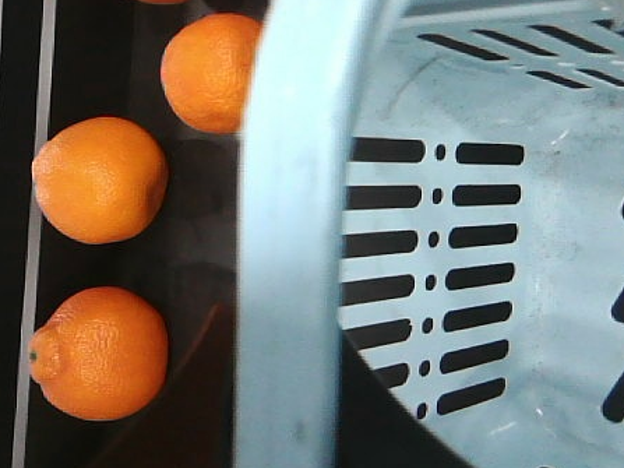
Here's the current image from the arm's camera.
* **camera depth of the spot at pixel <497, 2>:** 0.174 m.
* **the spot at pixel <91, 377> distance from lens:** 0.466 m.
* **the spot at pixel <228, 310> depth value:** 0.114 m.
